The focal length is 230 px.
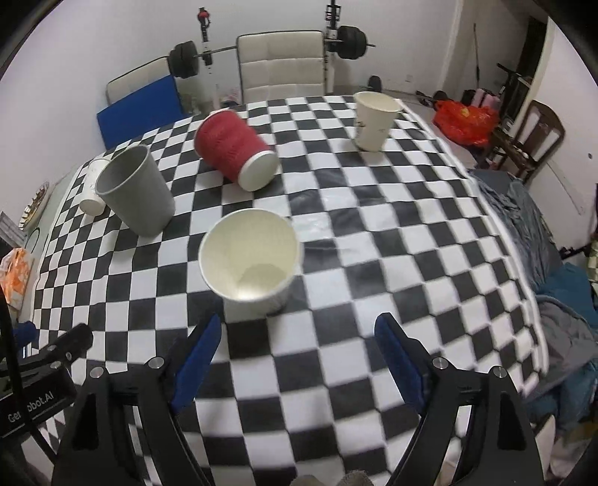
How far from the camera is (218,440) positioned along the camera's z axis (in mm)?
165

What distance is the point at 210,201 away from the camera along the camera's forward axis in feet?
1.00

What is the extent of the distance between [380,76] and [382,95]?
2435 mm

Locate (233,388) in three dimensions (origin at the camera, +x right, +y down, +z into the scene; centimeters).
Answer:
(-6.3, 13.2, 19.4)

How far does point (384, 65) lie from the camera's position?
173.6 centimetres

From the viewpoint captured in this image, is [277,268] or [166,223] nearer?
[277,268]

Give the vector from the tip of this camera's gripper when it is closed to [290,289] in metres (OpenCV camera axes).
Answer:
(-0.008, 0.001, 0.114)

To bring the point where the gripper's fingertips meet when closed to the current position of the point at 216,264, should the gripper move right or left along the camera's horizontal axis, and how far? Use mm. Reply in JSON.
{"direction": "left", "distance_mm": 69}

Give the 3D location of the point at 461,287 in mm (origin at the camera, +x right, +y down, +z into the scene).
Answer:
(210, 42, 238)

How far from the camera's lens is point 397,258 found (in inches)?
10.17

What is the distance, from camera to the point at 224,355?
0.21 meters

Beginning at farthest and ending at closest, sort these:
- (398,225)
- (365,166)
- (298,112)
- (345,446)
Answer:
1. (298,112)
2. (365,166)
3. (398,225)
4. (345,446)

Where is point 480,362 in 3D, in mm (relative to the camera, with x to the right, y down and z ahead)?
(223, 132, 190)

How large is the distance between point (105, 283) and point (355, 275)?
0.34m

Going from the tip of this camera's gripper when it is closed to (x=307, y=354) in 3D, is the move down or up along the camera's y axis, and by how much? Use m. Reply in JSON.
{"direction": "down", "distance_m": 0.062}

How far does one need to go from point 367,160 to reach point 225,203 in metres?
0.23

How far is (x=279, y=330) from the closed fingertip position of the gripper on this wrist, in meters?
0.10

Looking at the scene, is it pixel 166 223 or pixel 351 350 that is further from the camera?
pixel 166 223

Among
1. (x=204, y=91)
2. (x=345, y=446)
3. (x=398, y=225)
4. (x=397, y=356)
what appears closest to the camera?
(x=397, y=356)

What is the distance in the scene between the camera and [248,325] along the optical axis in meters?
0.23

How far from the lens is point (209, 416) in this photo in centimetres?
17.8

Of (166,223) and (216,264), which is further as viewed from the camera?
(166,223)

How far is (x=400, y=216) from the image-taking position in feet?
0.94

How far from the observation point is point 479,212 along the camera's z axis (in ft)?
0.97

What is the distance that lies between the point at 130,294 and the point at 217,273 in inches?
6.42

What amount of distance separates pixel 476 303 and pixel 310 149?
340mm

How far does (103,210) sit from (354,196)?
0.43 m
